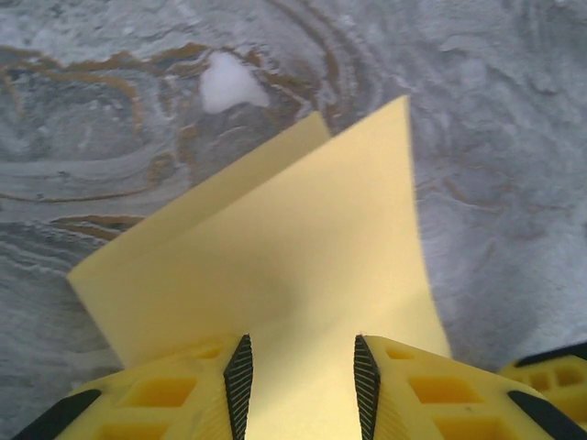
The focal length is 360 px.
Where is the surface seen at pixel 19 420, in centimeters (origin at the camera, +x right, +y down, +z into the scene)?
(-6.2, 4.4, 7.9)

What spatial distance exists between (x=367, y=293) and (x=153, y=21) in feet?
0.366

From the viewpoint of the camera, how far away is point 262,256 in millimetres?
110

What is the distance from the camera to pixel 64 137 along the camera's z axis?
85mm

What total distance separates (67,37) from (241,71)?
1.78 inches

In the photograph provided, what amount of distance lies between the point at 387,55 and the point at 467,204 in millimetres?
80

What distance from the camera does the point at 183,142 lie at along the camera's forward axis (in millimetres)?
100

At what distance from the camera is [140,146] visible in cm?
9.4

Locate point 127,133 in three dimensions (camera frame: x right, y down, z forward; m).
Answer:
(-0.044, -0.022, 0.092)

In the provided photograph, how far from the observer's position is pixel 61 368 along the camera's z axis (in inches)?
3.28

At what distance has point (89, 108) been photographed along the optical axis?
8.7 cm

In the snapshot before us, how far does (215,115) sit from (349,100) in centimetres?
5.4

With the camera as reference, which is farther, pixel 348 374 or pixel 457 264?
pixel 457 264

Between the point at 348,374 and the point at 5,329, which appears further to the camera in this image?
the point at 348,374

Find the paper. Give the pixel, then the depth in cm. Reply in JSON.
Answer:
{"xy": [275, 266], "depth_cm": 11.3}

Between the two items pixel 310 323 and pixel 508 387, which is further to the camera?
pixel 310 323

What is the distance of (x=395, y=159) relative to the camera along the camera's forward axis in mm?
146

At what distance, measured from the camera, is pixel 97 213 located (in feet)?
0.289
